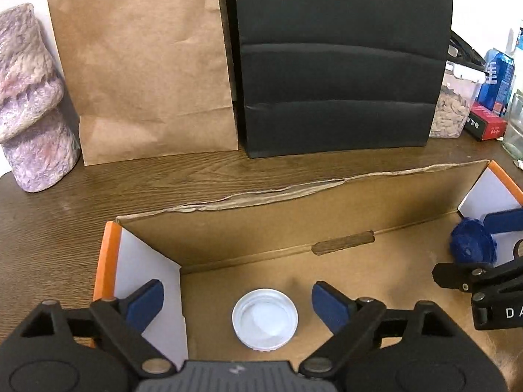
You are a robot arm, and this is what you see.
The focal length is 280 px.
Tell me the width of the white lid at (265,319) in the real world. 4.1 cm
nearer the camera? the open cardboard box at (277,230) or the brown wooden table at (37,223) the open cardboard box
Need the farther of the brown paper bag at (151,64) and the white lid at (265,319) from the camera. the brown paper bag
